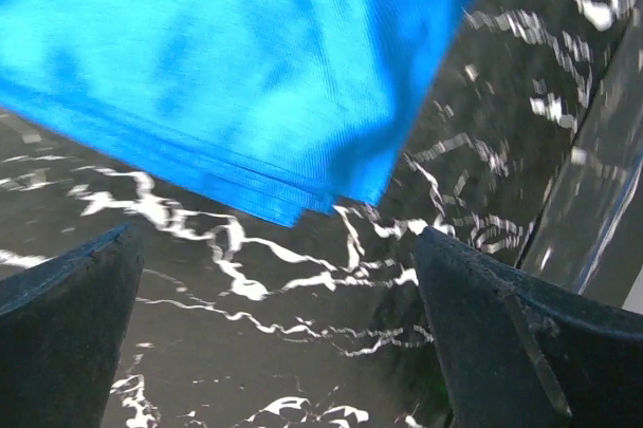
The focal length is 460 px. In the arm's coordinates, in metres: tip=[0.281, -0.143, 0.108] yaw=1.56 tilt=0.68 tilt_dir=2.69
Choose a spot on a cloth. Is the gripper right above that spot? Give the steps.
Cloth: pixel (219, 47)
Spot straight below the gripper: (221, 168)
Gap right in the image ≈ 0.001 m
Gap up in the image ≈ 0.059 m
Image right, in the arm's axes = (cos(yaw), sin(yaw)) = (cos(1.56), sin(1.56)) = (0.011, 1.000)
Image up, in the arm's axes = (-sin(yaw), cos(yaw)) = (-1.000, 0.011)
Move = gap right × image right + gap up × image up = 0.001 × (0.011, 1.000) + 0.059 × (-1.000, 0.011) = (-0.059, 0.002) m
New position = tip + move = (0.281, -0.143) + (-0.059, 0.002) = (0.222, -0.141) m
Length of the move = √((-0.059)² + 0.002²) = 0.059 m
Lined up (within 0.02 m)? 0.059 ≥ 0.02, so no
